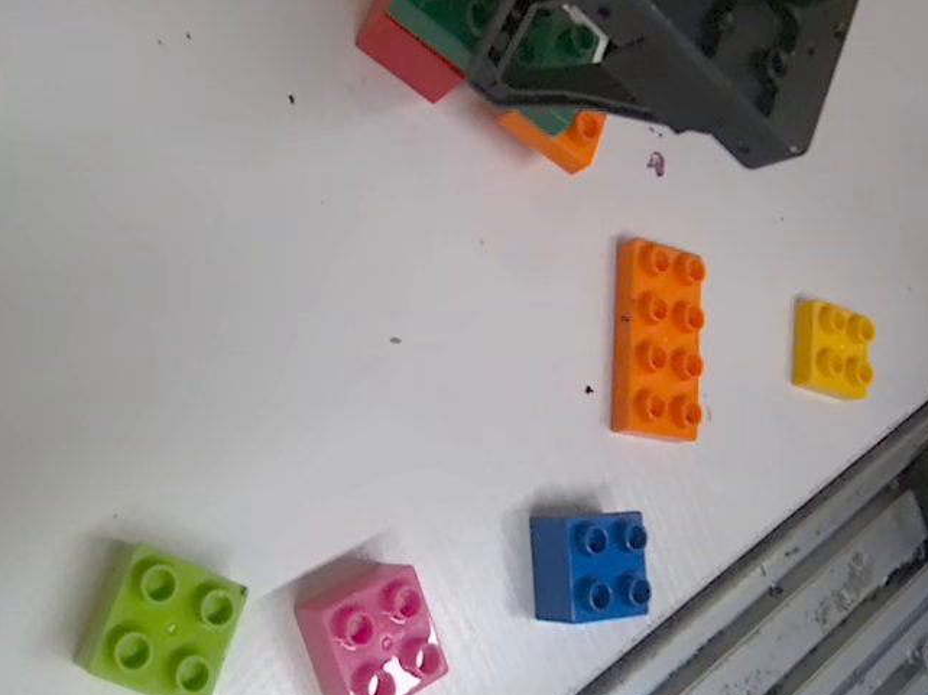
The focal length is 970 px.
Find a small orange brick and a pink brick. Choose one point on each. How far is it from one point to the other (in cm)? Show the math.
Small orange brick: pixel (655, 314), depth ≈ 33.2 cm
Pink brick: pixel (376, 650), depth ≈ 26.5 cm
Offset in the image plane ≈ 13.4 cm
Depth offset = 33.2 − 26.5 = 6.7 cm
Total distance = √(offset in the image plane² + depth offset²) = √(13.4² + 6.7²) = 15.0 cm
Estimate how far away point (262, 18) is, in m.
0.283
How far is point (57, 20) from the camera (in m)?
0.256
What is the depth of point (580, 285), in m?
0.329
